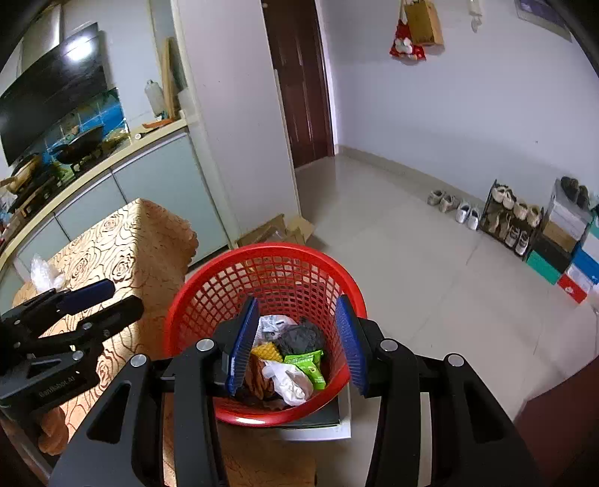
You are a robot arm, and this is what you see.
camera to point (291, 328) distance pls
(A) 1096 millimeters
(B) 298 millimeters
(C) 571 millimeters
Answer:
B
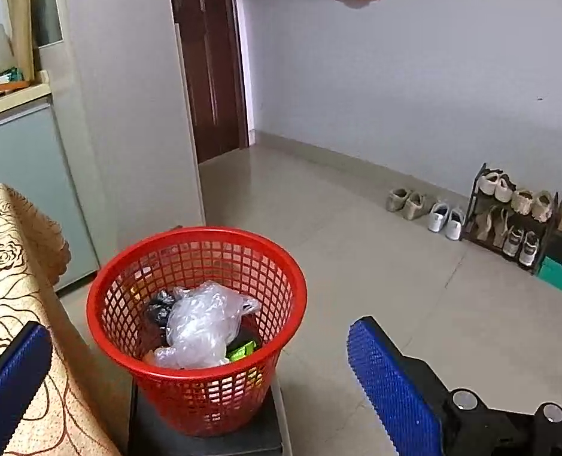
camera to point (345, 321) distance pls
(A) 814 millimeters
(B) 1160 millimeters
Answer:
B
